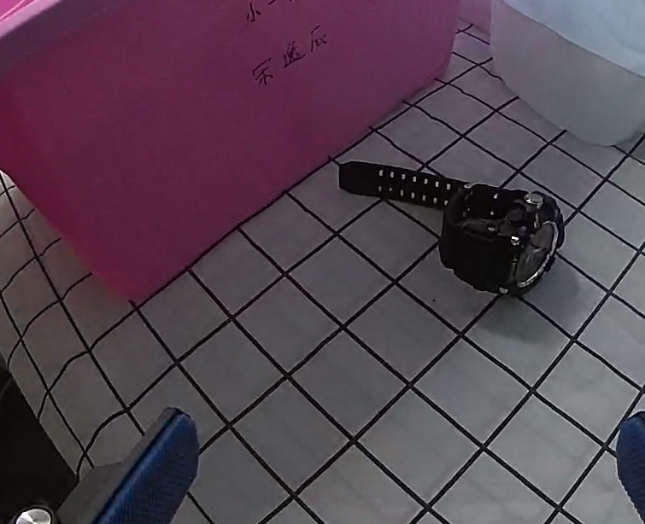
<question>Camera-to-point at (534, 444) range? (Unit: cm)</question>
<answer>22.4 centimeters.</answer>
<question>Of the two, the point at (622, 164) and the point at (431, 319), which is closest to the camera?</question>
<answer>The point at (431, 319).</answer>
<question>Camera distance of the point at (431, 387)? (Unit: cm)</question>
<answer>24.8 centimeters.</answer>
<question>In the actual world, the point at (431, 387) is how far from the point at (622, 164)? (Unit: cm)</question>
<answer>21.4 centimeters.</answer>
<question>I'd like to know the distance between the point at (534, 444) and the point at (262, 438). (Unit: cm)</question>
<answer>13.1 centimeters.</answer>
